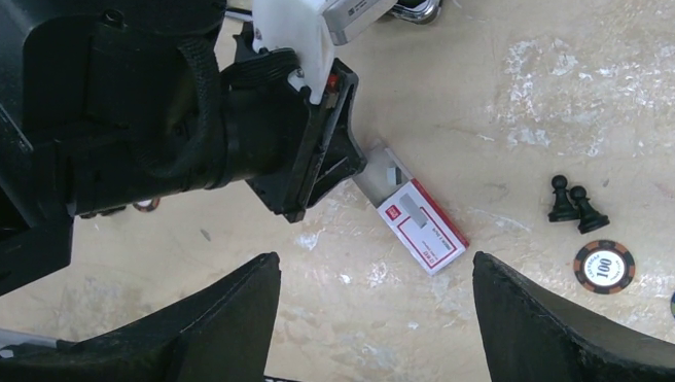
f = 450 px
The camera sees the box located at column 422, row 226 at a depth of 13 inches.
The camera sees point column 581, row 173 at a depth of 12 inches.
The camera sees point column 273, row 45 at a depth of 9 inches.
